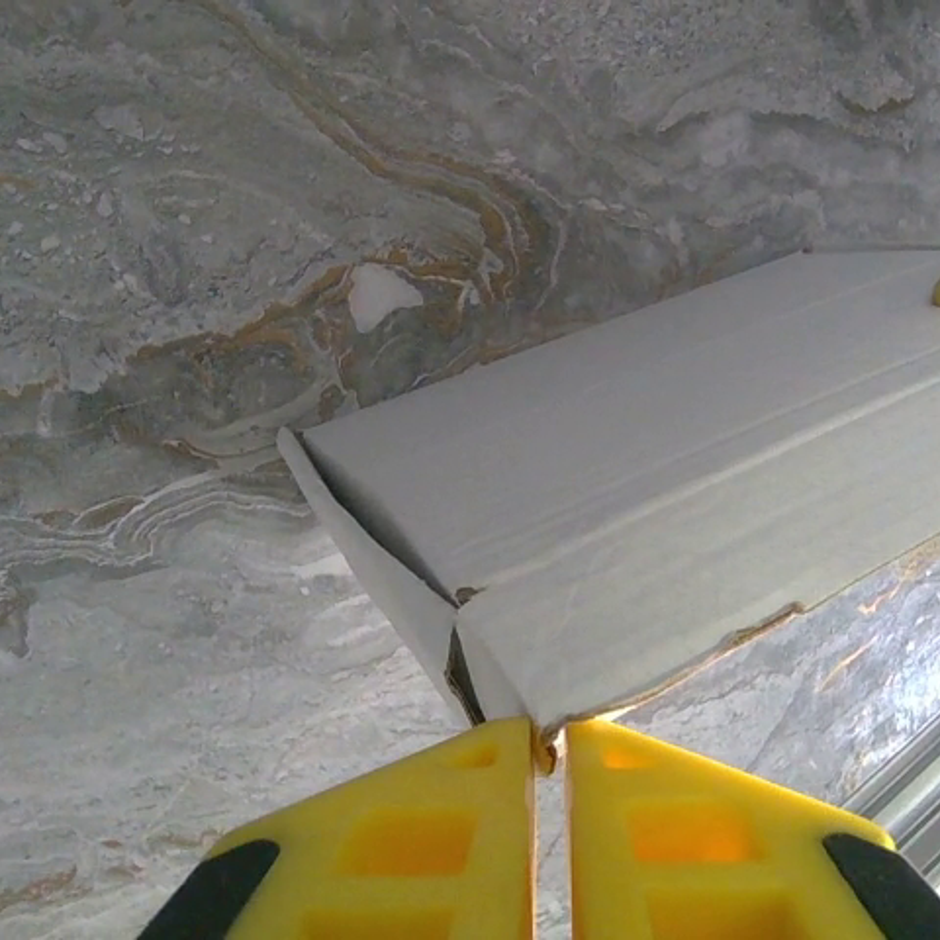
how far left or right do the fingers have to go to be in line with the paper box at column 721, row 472 The arm's lateral step to align the jaws with the paper box at column 721, row 472 is 2.9 cm right.
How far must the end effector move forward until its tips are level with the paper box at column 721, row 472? Along the tool axis, the paper box at column 721, row 472 sits beyond the tool tip by 4.6 cm.
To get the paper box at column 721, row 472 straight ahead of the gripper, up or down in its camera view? In image space, the end effector points at the paper box at column 721, row 472 after moving up.
